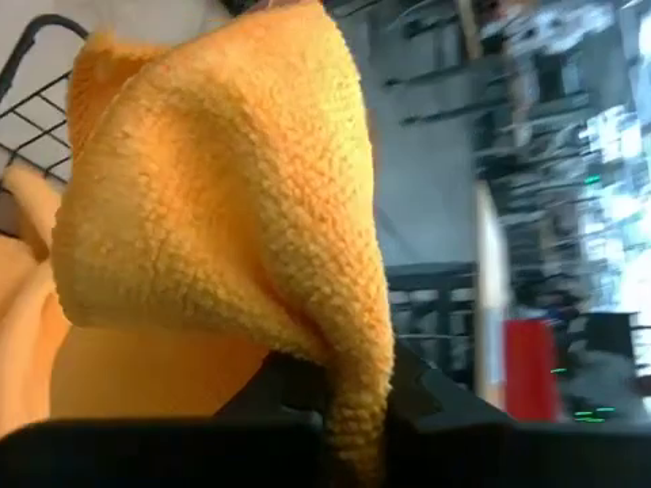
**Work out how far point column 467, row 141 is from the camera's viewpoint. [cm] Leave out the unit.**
413.1

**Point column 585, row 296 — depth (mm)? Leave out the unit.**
3613

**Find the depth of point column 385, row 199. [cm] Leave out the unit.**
340.5

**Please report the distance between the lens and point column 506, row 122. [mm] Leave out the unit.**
3926

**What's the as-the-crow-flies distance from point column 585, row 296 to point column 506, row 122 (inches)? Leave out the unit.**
61.8

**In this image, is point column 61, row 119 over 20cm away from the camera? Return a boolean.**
True

